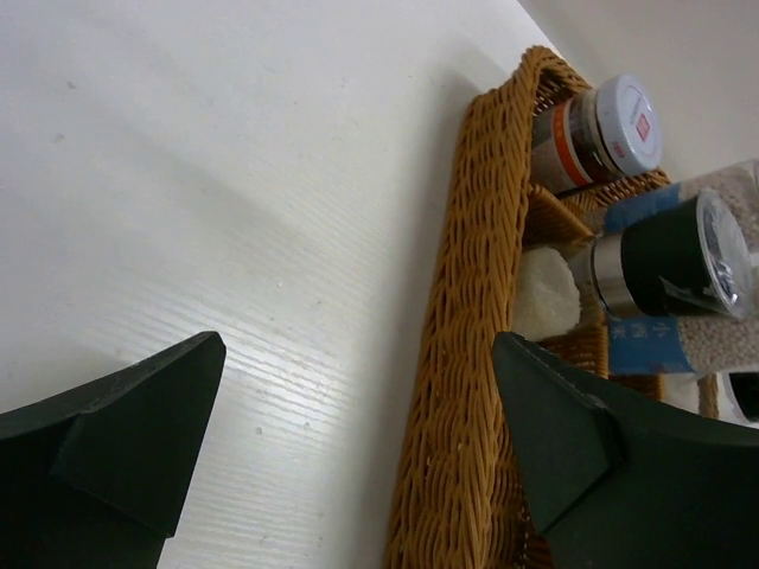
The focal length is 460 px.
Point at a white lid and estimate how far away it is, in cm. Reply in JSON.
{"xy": [629, 121], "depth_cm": 27.0}
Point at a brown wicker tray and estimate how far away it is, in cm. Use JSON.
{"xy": [459, 516], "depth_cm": 19.9}
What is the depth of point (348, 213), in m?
0.260
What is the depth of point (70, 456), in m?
0.077
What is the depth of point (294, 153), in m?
0.246
